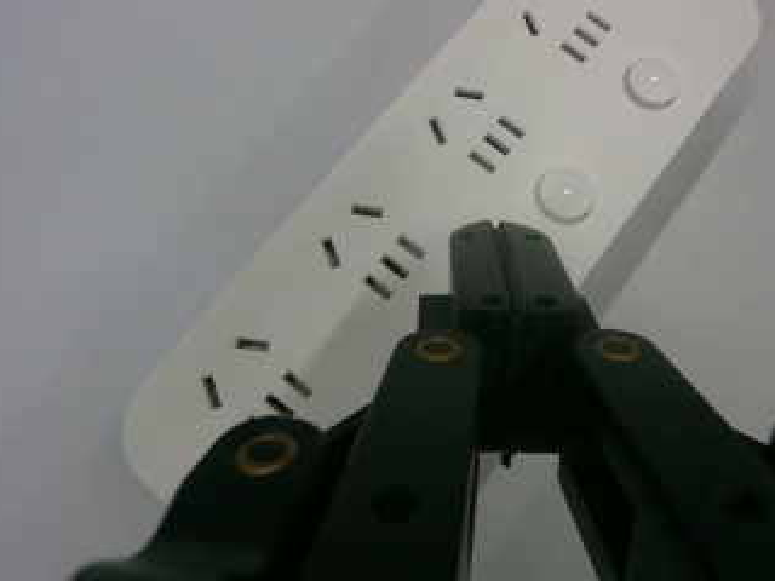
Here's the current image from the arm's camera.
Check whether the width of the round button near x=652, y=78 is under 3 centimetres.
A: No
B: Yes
B

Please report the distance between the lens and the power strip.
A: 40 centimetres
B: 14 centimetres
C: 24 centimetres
B

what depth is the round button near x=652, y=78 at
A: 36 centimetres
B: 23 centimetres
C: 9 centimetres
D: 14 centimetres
D

